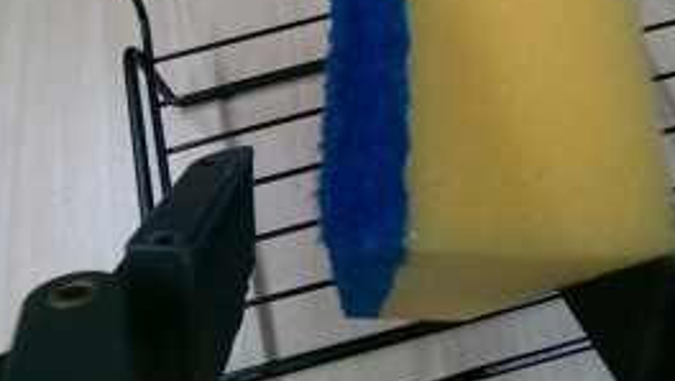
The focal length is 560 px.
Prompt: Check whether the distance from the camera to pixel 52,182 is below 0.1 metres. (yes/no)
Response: No.

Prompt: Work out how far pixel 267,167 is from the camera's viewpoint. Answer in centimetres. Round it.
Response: Around 21 centimetres.

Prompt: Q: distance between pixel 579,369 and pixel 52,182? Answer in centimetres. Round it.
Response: Around 20 centimetres.

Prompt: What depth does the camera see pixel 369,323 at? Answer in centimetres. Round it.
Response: Around 19 centimetres.

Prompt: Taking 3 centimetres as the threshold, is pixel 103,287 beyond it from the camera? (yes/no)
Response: Yes.

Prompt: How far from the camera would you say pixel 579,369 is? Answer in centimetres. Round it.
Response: Around 18 centimetres.

